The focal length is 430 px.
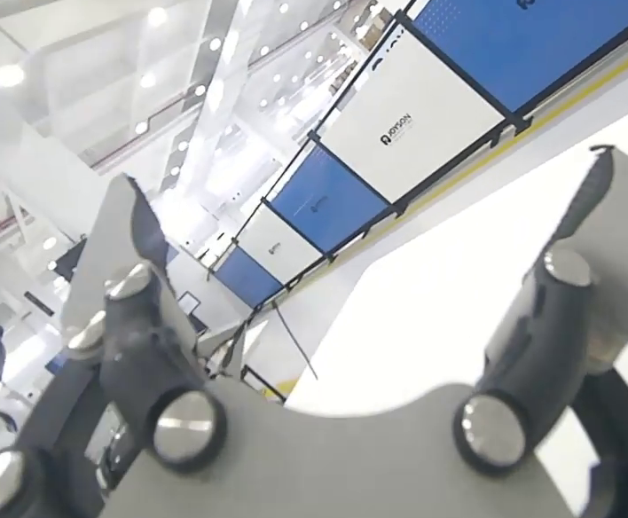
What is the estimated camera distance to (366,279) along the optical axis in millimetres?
879

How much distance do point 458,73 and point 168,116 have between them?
655.7 centimetres

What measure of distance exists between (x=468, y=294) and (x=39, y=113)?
7108 millimetres

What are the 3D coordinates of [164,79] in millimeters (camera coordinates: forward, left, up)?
(7027, 2698, 3311)

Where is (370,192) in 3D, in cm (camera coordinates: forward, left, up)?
(353.5, -54.5, 62.3)

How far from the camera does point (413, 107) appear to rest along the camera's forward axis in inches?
105.83

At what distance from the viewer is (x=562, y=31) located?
1.86 m

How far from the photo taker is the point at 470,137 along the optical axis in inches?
104.47

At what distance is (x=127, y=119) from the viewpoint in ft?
23.53

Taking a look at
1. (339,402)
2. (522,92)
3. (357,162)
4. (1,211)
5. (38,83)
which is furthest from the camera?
(1,211)

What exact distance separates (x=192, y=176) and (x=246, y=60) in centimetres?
237.4

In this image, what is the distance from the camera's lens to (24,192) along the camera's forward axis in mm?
5106

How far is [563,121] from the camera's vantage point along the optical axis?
1949 mm

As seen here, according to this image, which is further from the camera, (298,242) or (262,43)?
(262,43)

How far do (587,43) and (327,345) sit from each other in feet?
7.36

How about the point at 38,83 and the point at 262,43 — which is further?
the point at 262,43

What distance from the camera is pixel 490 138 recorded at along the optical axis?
8.495ft

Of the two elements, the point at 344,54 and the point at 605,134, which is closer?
the point at 605,134

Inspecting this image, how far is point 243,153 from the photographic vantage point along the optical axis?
283.02 inches

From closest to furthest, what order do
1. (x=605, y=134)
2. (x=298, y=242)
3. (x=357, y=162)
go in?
1. (x=605, y=134)
2. (x=357, y=162)
3. (x=298, y=242)

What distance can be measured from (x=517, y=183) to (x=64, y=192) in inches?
230.86

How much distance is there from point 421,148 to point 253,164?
15.571ft

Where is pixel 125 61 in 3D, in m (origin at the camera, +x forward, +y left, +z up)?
(6.226, 3.047, 3.232)
